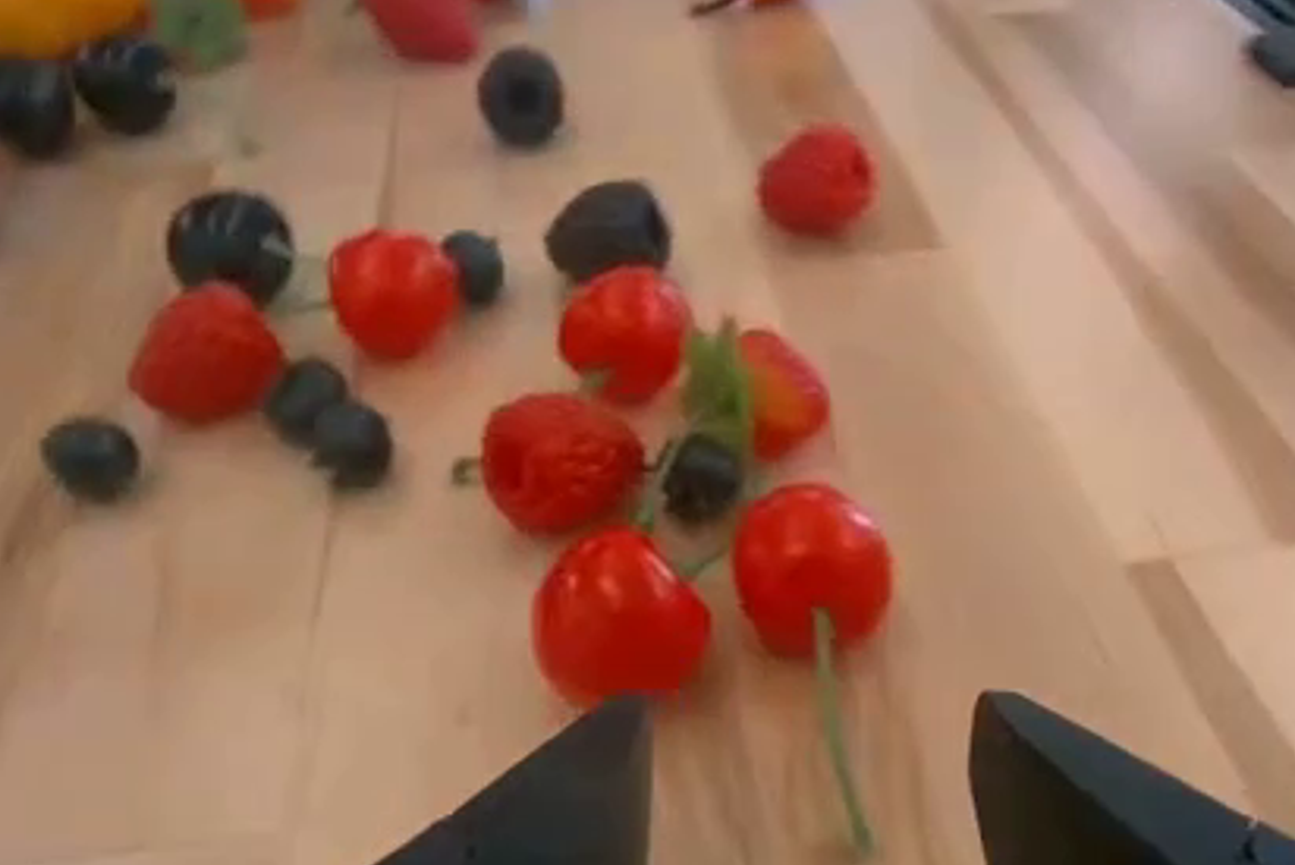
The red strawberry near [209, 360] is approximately 2.5 cm in width.
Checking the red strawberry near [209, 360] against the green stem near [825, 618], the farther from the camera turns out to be the red strawberry.
